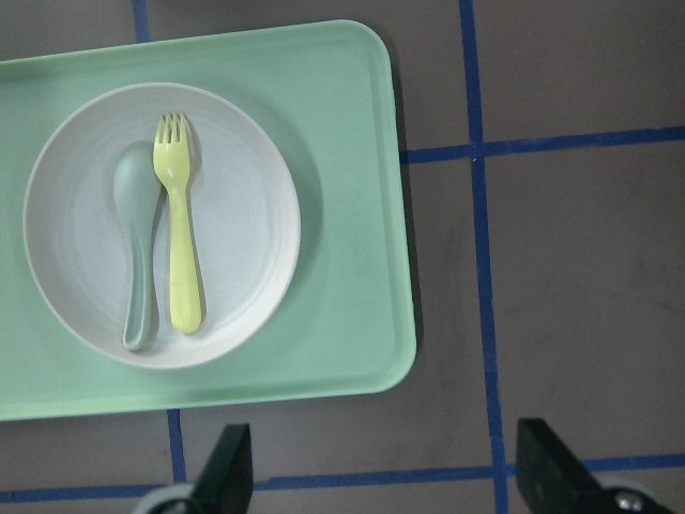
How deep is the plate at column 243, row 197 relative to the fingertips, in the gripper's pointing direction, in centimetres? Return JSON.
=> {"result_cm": 21.6}
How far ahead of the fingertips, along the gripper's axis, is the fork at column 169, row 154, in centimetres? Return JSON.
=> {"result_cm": 20.8}
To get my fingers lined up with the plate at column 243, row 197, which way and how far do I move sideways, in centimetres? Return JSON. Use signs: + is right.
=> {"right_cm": -8.9}
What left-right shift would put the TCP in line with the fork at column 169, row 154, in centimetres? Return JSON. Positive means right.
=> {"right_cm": -14.0}
